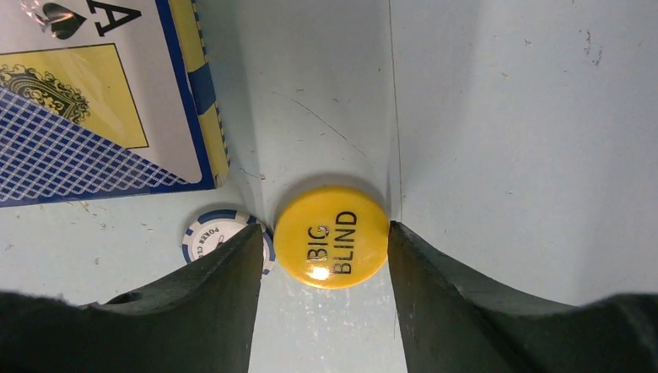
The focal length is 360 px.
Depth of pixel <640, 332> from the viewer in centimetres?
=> 3 cm
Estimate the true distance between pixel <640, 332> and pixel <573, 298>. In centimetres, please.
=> 18 cm
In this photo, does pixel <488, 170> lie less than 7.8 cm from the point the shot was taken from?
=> no
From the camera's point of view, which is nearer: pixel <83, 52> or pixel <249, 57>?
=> pixel <83, 52>
